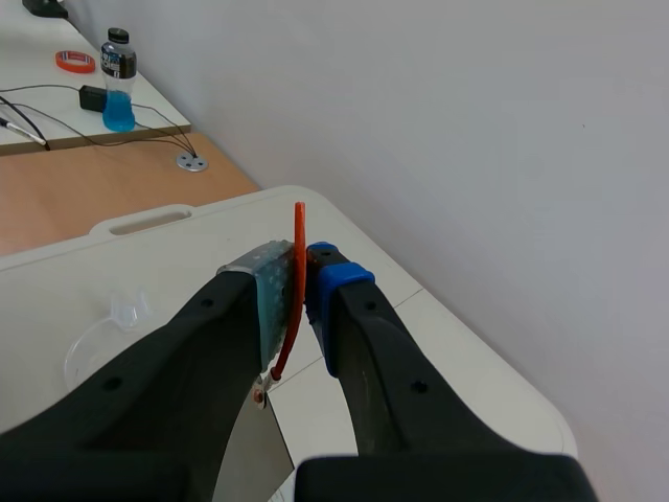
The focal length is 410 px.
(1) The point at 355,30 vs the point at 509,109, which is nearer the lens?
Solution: point at 509,109
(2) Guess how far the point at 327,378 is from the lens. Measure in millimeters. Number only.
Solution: 448
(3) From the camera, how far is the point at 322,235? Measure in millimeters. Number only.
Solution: 612
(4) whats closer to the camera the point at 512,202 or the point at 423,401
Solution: point at 423,401
